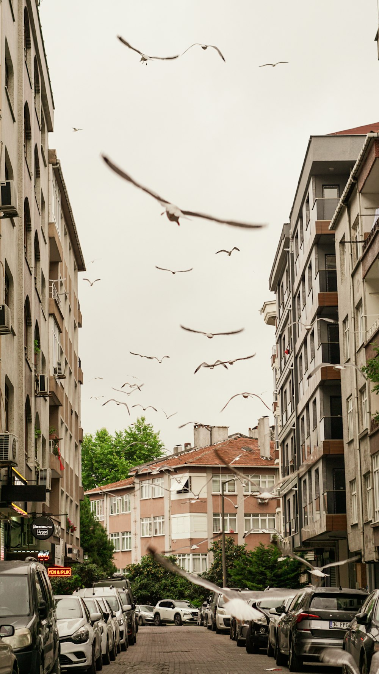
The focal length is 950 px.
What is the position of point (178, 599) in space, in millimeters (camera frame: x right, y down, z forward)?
(-794, 19252, 70000)

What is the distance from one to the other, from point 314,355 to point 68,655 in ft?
87.4

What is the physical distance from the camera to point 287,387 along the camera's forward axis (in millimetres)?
54562

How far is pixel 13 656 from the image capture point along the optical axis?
423 inches

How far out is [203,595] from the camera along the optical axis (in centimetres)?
7200

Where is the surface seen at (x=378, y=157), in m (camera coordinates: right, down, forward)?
(6.03, -5.71, 30.39)

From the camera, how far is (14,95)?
27.1 m

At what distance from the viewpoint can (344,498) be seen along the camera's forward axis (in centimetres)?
3856

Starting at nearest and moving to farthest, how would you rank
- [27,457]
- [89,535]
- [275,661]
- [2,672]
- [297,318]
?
[2,672] < [275,661] < [27,457] < [297,318] < [89,535]

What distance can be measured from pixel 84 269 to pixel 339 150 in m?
23.4

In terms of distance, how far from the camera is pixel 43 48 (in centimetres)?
3694

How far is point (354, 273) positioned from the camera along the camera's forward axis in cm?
3503

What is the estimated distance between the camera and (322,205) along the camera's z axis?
4191cm

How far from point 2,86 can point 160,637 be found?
2568 cm

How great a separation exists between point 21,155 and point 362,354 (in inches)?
540

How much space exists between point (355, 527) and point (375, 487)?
4.94 meters

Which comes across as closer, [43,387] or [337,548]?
[43,387]

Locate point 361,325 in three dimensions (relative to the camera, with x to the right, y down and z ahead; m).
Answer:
(6.23, -0.41, 34.50)

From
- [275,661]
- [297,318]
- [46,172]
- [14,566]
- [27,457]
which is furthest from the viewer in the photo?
[297,318]

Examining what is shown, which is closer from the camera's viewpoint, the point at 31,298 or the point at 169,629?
the point at 31,298

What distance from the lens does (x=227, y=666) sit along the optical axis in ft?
70.3

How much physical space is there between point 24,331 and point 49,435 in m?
11.6

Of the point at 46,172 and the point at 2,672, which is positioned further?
the point at 46,172
